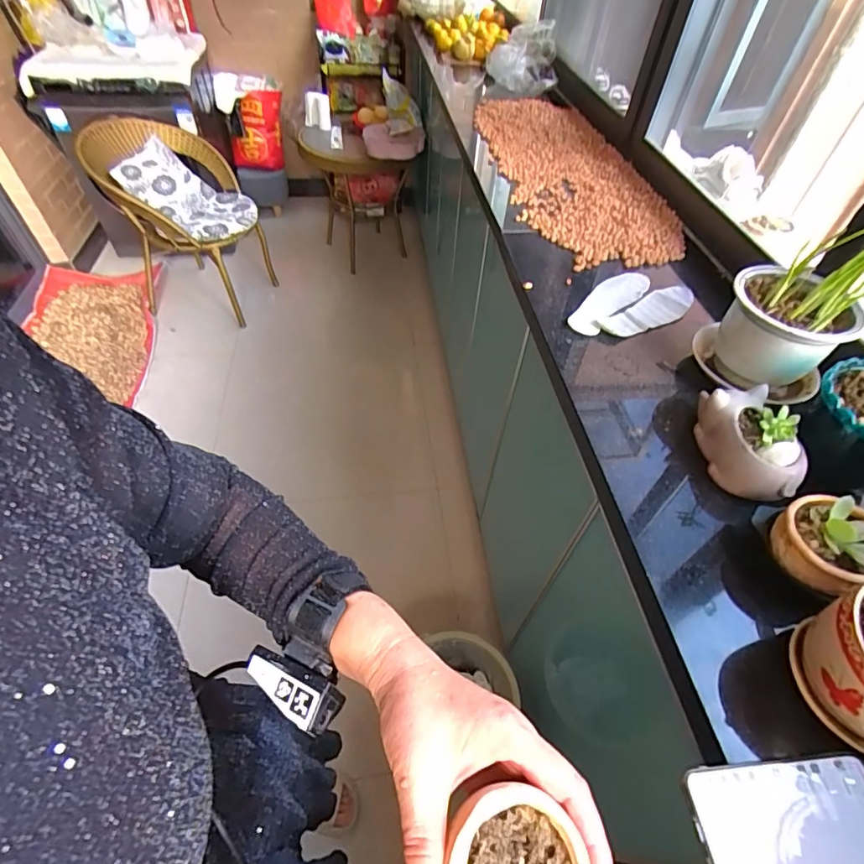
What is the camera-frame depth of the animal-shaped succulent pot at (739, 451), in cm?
56.3
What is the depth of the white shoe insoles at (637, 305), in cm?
79.5
